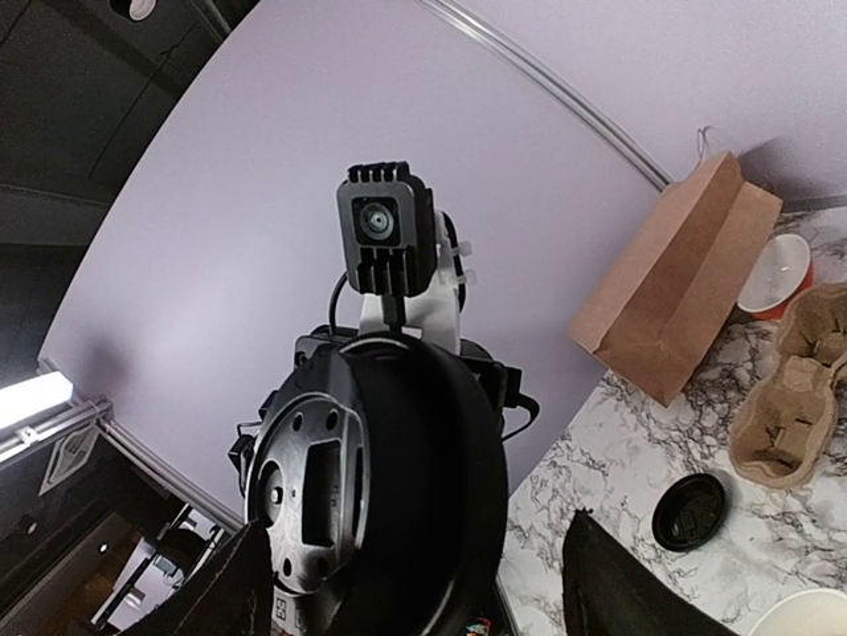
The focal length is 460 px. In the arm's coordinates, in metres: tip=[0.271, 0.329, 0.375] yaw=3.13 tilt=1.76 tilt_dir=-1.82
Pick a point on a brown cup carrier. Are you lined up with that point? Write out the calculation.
Brown cup carrier: at (786, 420)
Going straight down, the gripper lands at: (417, 545)
Error right in the picture ≈ 0.156 m
Error up in the picture ≈ 0.227 m
Picture right, in the arm's axes = (cos(yaw), sin(yaw)) = (cos(3.13), sin(3.13)) = (-1.000, 0.012)
Picture up, in the arm's axes = (-sin(yaw), cos(yaw)) = (-0.012, -1.000)
Move = error right × picture right + error up × picture up = 0.156 × (-1.000, 0.012) + 0.227 × (-0.012, -1.000) = (-0.159, -0.225) m
Target = tip + move = (0.271, 0.329) + (-0.159, -0.225) = (0.112, 0.104) m
Distance to move = √((-0.159)² + (-0.225)²) = 0.276 m
Lined up (within 0.02 m)? 0.276 ≥ 0.02, so no
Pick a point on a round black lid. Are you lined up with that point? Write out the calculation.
Round black lid: at (690, 513)
Going straight down, the gripper lands at: (417, 545)
Error right in the picture ≈ 0.022 m
Error up in the picture ≈ 0.268 m
Picture right, in the arm's axes = (cos(yaw), sin(yaw)) = (cos(3.13), sin(3.13)) = (-1.000, 0.012)
Picture up, in the arm's axes = (-sin(yaw), cos(yaw)) = (-0.012, -1.000)
Move = error right × picture right + error up × picture up = 0.022 × (-1.000, 0.012) + 0.268 × (-0.012, -1.000) = (-0.025, -0.268) m
Target = tip + move = (0.271, 0.329) + (-0.025, -0.268) = (0.246, 0.061) m
Distance to move = √((-0.025)² + (-0.268)²) = 0.269 m
Lined up (within 0.02 m)? 0.269 ≥ 0.02, so no
